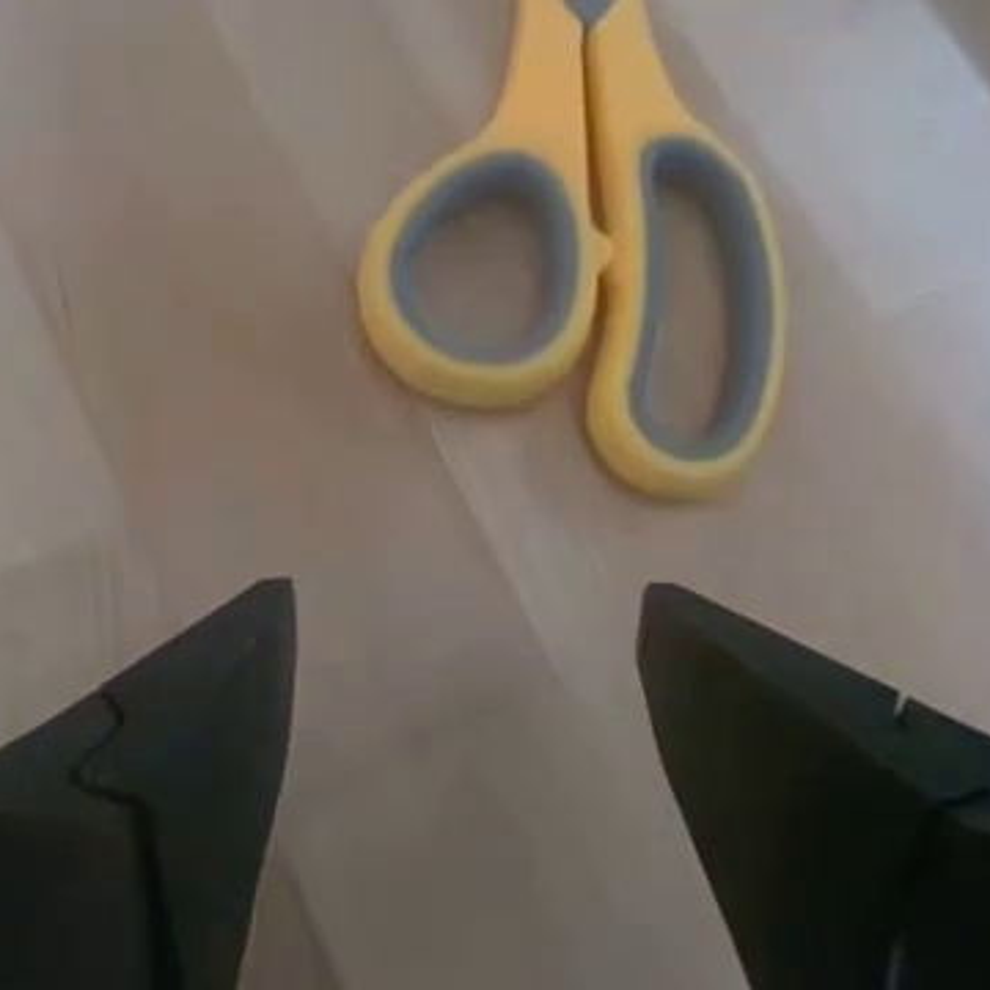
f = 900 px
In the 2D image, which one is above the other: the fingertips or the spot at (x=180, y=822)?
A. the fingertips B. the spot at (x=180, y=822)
A
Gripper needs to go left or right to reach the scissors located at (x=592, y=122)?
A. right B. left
A
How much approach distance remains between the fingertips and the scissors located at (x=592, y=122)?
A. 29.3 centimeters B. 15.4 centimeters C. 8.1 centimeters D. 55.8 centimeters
C
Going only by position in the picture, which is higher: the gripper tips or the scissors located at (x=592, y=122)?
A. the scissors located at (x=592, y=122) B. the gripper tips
A
